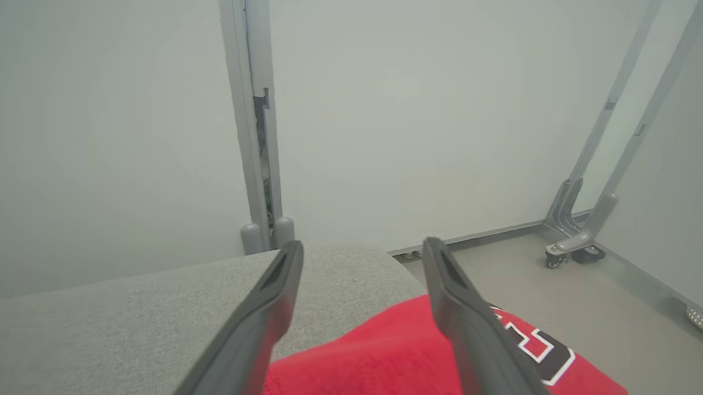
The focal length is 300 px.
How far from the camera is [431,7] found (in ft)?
1.805

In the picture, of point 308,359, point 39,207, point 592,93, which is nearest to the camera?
point 308,359

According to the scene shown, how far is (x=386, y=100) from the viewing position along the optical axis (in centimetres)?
59.9

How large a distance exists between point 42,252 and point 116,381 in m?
0.467

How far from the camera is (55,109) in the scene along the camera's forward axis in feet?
1.413

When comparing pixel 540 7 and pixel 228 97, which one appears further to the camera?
pixel 540 7

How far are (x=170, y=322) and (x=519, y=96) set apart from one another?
78.9 cm

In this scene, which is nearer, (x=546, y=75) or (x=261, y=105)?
(x=261, y=105)

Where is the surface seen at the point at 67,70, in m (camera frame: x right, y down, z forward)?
(-0.391, -0.175, 0.418)

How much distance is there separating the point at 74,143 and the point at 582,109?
1.103 m

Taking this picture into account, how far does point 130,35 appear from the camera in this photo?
0.429m

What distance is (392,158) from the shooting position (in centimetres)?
66.1

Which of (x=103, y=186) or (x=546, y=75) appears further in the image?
(x=546, y=75)

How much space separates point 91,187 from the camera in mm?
487

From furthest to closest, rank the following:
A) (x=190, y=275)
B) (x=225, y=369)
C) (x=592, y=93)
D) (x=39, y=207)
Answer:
(x=592, y=93), (x=39, y=207), (x=190, y=275), (x=225, y=369)

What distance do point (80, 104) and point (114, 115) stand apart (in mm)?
42

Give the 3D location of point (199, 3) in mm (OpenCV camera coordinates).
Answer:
(-214, -274, 441)

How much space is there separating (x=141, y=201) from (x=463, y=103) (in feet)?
2.163

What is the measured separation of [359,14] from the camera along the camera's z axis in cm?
51.7

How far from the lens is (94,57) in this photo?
424 millimetres

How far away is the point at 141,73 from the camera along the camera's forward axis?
0.451 meters

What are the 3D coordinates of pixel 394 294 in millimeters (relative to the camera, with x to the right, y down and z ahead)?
(43, 100, 296)

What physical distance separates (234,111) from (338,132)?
0.619 feet
